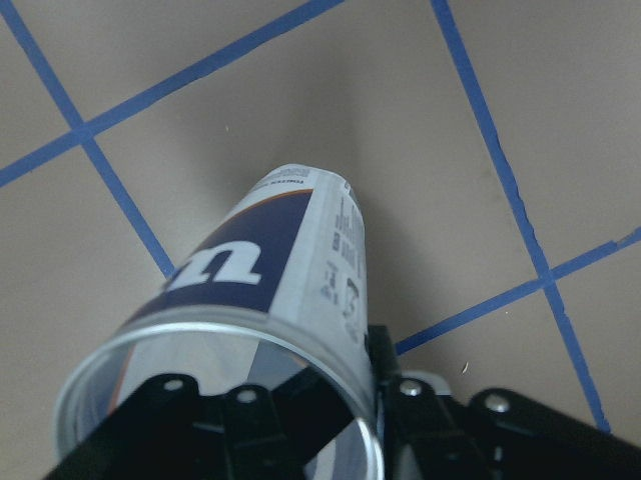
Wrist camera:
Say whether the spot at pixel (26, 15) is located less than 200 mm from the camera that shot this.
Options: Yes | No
No
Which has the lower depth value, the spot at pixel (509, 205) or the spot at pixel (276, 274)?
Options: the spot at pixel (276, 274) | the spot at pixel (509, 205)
the spot at pixel (276, 274)
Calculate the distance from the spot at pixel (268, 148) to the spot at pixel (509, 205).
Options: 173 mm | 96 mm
173 mm
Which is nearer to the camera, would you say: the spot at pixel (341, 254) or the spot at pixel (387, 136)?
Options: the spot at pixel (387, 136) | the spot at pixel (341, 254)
the spot at pixel (341, 254)
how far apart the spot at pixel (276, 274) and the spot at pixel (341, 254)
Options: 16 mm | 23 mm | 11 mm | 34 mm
34 mm
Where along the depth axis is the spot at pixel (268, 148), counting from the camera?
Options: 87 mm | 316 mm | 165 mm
316 mm
